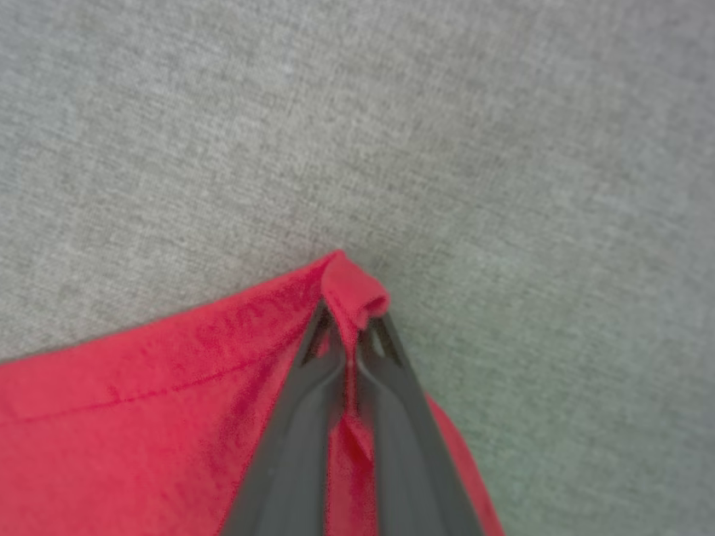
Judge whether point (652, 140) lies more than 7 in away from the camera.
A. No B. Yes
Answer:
A
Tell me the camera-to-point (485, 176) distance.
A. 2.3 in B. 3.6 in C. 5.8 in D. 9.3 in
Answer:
B
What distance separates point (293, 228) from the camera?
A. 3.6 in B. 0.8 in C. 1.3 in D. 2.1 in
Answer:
A
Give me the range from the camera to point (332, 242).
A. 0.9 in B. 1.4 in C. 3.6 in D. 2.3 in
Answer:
C
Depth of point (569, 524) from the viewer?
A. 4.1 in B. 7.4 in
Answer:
A
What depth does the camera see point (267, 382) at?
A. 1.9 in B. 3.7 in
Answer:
B
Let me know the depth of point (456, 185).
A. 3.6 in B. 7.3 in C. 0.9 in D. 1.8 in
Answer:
A
